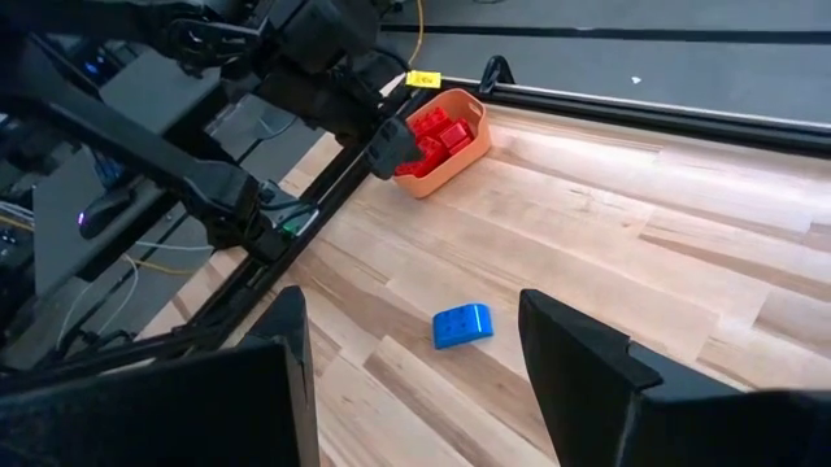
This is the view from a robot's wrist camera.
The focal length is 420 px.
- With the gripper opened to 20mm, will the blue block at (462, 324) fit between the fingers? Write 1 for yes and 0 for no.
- 0
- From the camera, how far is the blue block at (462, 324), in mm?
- The depth of the blue block at (462, 324) is 425mm.
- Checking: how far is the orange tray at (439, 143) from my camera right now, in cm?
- Seen from the camera, the orange tray at (439, 143) lies at a depth of 55.8cm.
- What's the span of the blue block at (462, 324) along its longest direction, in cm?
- At its longest, the blue block at (462, 324) measures roughly 6.1cm.
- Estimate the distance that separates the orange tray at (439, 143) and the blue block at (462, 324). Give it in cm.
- Going straight from the orange tray at (439, 143) to the blue block at (462, 324) covers 25.1cm.
